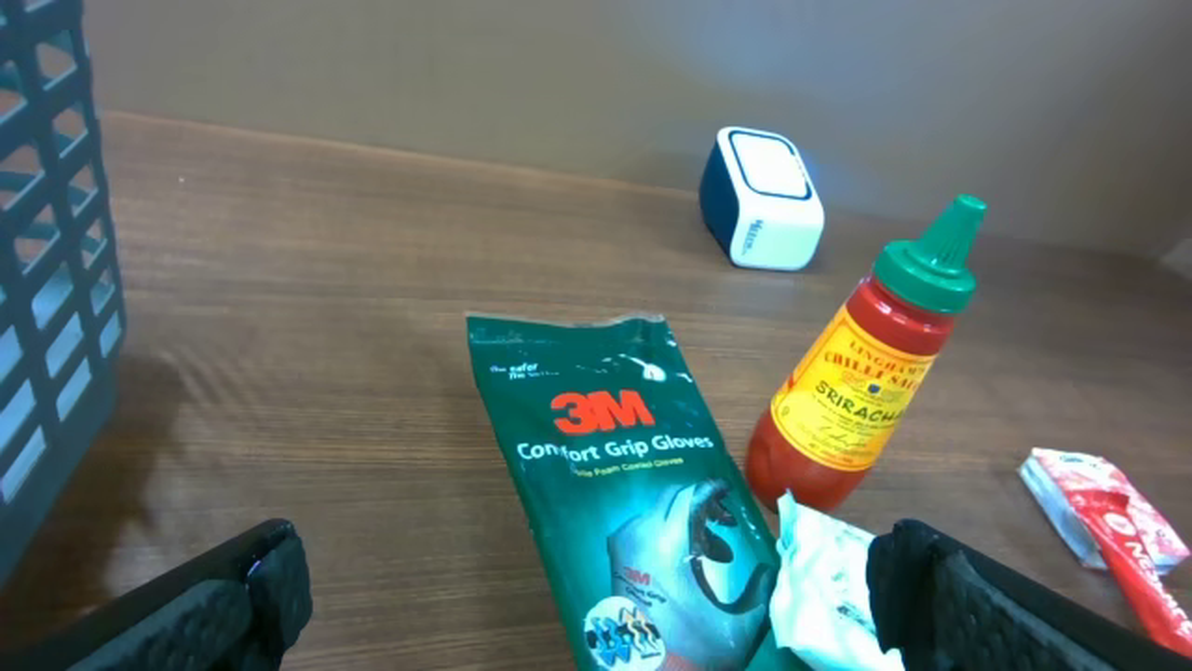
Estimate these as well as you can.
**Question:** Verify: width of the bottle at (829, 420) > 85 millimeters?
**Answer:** no

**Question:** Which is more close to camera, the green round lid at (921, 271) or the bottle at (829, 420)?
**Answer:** green round lid

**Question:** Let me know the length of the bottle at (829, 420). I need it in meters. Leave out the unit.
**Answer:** 0.183

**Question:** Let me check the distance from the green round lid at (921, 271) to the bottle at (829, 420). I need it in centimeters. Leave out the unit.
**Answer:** 8.3

